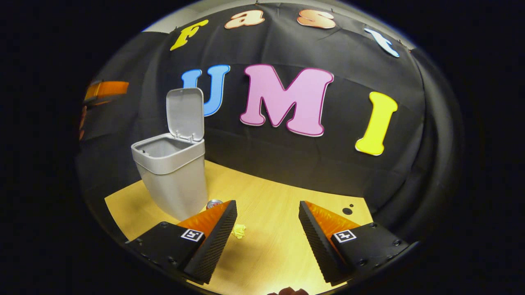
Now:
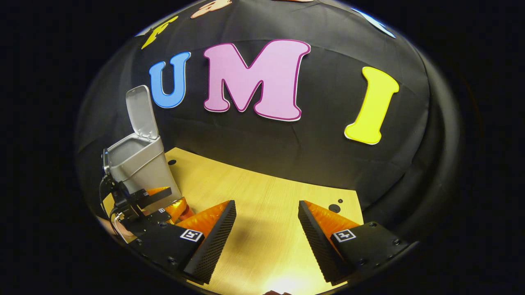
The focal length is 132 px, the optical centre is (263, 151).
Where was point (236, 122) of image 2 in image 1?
[268, 135]
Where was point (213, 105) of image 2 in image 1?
[250, 118]
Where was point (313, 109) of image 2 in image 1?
[333, 126]
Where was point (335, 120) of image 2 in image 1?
[348, 135]
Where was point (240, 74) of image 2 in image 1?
[277, 95]
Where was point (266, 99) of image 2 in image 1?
[297, 117]
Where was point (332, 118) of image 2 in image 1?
[346, 134]
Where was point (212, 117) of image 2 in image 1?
[245, 129]
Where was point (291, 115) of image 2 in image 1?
[316, 131]
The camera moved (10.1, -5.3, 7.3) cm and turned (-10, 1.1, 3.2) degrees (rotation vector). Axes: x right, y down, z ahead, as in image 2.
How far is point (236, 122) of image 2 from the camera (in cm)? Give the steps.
Same point in image 1: (268, 135)
Lens distortion: small
With the camera's turn undone = (268, 135) rotated by (10, -1.1, -3.2) degrees = (264, 111)
Parallax in x = 264 − 236 = 28 px
Pixels from centre = 264 − 263 = 1 px
Depth = (focal length × move right − pixels from centre × move ahead) / parallax = (132 × 10.1 − 1 × 7.3) / 28 = (1333.2 − 7.3) / 28 = 1325.9 / 28 = 47.4 cm
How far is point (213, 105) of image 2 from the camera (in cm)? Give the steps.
Same point in image 1: (250, 118)
Lens distortion: too large to triangulate
Estimated depth ≈ 43.9 cm
